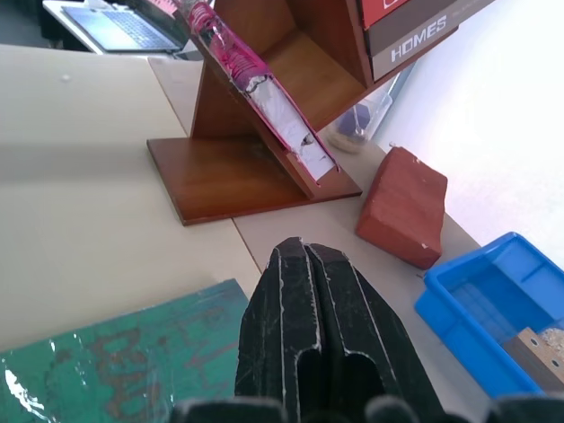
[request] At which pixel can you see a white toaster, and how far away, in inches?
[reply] This photo doesn't show any white toaster.
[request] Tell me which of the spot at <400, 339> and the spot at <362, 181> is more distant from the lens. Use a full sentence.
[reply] Between the spot at <362, 181> and the spot at <400, 339>, the one that lies farther from the camera is the spot at <362, 181>.
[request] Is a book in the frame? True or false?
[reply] True
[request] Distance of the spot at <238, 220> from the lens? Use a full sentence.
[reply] The distance from the camera to the spot at <238, 220> is 17.6 inches.
